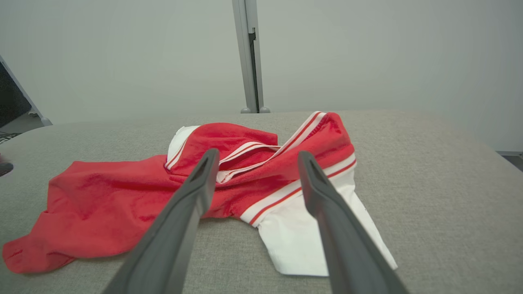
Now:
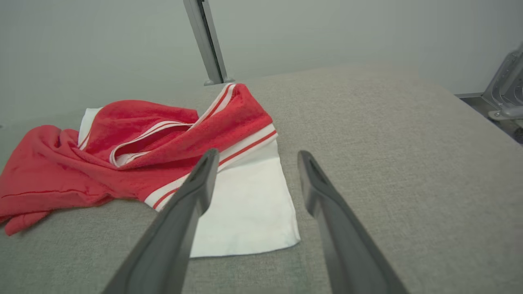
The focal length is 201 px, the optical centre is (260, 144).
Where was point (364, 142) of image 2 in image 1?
[410, 188]
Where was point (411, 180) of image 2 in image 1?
[460, 231]
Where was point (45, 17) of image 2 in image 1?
[116, 36]
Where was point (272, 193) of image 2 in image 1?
hidden
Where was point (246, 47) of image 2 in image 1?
[286, 83]
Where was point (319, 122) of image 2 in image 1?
[364, 162]
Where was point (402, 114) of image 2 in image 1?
[446, 165]
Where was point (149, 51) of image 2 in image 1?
[199, 76]
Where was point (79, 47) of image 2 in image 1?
[139, 65]
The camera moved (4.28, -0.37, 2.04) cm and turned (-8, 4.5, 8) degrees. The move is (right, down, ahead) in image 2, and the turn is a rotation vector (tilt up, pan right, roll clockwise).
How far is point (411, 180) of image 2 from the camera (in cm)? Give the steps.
Same point in image 1: (460, 231)
Lens distortion: too large to triangulate
Depth by eye ≈ 19.0 cm
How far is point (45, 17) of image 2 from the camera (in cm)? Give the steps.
Same point in image 1: (116, 36)
Lens distortion: too large to triangulate
Depth by eye ≈ 52.8 cm
